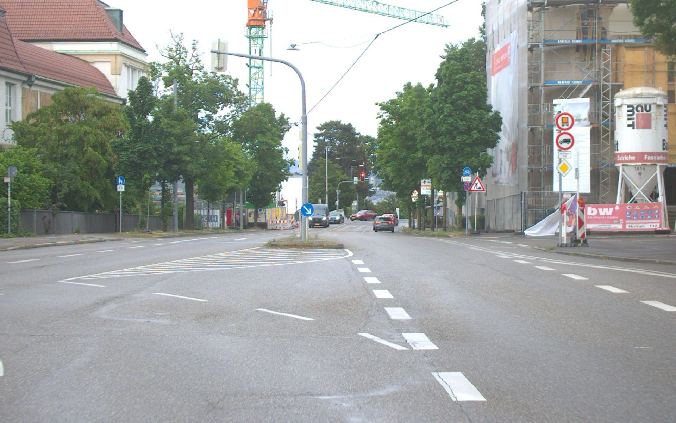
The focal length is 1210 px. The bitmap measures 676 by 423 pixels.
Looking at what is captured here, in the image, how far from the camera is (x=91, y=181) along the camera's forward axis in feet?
208

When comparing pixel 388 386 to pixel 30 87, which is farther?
pixel 30 87

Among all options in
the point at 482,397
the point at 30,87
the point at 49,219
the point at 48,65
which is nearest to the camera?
the point at 482,397

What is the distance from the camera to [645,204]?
54.0 m

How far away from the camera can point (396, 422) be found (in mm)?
8075

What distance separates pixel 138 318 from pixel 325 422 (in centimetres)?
699

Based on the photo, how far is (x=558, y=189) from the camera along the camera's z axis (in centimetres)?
6152

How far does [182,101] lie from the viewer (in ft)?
227

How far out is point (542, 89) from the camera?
201 ft

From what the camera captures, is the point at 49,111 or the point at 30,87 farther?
the point at 30,87

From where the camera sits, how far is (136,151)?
6103 cm

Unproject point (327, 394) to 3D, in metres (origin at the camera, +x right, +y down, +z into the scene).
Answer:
(-0.06, 1.40, 9.11)

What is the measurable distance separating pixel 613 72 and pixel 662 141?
658 centimetres

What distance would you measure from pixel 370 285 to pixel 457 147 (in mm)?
41935

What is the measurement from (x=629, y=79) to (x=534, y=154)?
19.2 ft

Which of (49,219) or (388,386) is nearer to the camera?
(388,386)

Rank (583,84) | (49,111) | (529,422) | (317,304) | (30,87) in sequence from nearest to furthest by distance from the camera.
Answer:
(529,422), (317,304), (583,84), (49,111), (30,87)

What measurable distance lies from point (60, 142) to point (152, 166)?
231 inches

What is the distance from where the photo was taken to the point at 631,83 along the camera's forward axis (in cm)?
5894

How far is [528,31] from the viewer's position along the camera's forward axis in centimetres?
6144

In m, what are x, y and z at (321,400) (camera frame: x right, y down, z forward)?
(-0.10, 1.41, 8.86)

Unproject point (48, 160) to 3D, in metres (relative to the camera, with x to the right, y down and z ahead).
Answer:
(-12.70, -2.02, 53.27)

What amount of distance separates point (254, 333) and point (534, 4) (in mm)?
49450
